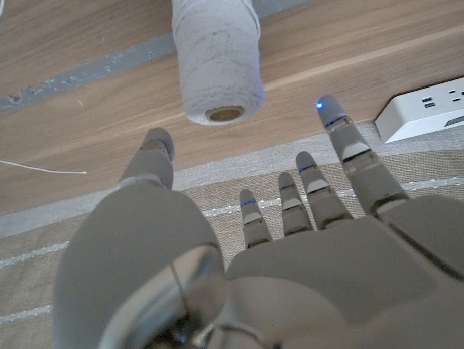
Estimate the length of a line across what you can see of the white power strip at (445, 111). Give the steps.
True size ≈ 6.6 cm
Edges: (438, 84), (449, 127)
Size in the image = √((449 - 438)² + (127 - 84)²) = 44 px
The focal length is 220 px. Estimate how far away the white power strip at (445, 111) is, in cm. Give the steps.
Distance from the camera = focal length × true size / size in the image = 220 × 6.6 / 44 = 33.0 cm
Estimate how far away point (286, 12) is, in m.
0.193
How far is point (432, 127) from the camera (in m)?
0.335
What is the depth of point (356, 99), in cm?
32.6
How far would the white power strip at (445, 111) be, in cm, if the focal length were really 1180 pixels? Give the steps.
Distance from the camera = focal length × true size / size in the image = 1180 × 6.6 / 44 = 177.0 cm
